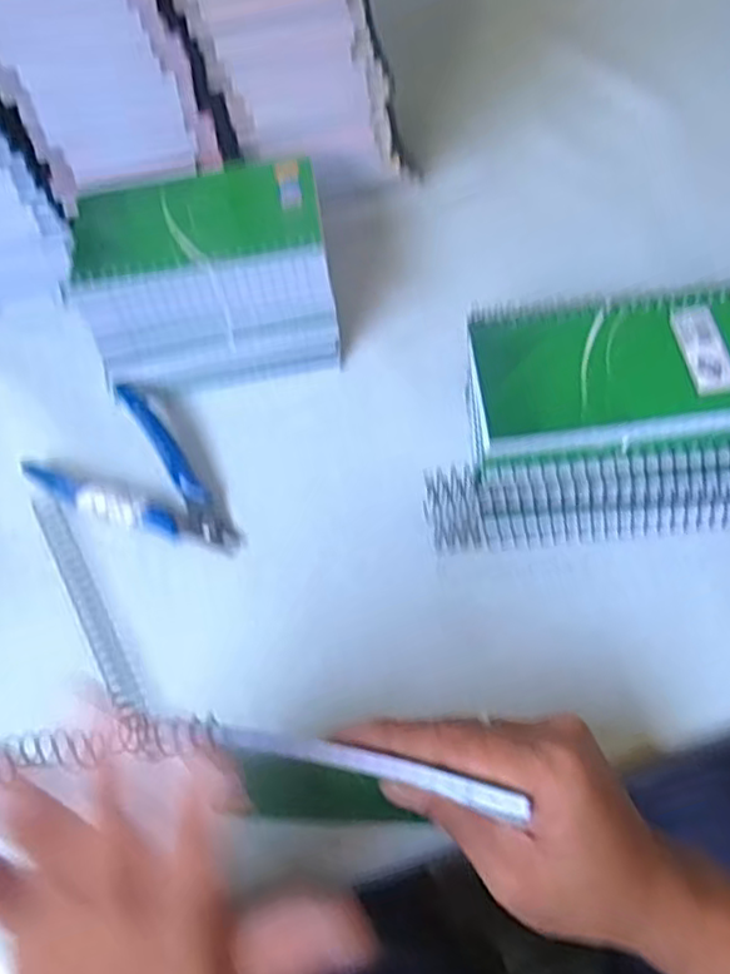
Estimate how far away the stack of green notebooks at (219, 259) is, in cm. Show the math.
Edges: (67, 289), (333, 289)
Actual size across the line of sight ≈ 15.1 cm
Size in the image = 333 − 67 = 266 px
Focal length ≈ 780 px
Distance from the camera = focal length × actual size ÷ size in the image = 780 × 15.1 ÷ 266 = 44.3 cm
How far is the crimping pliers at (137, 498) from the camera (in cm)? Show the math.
Edges: (115, 388), (239, 546)
Actual size across the line of sight ≈ 10.4 cm
Size in the image = √((239 − 115)² + (546 − 388)²) = 201 px
Distance from the camera = focal length × actual size ÷ size in the image = 780 × 10.4 ÷ 201 = 40.4 cm
